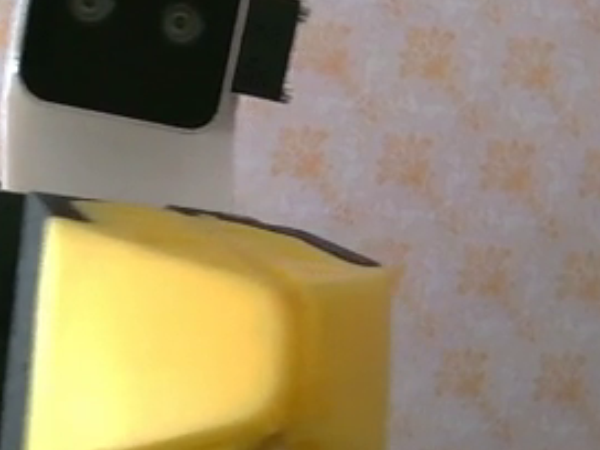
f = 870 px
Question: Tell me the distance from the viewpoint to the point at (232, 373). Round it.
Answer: 9 centimeters

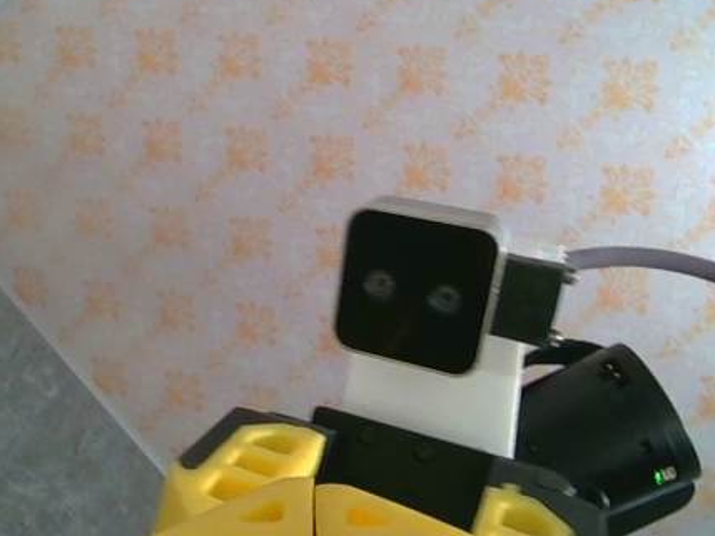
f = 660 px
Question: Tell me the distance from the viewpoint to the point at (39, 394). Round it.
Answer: 61 centimeters

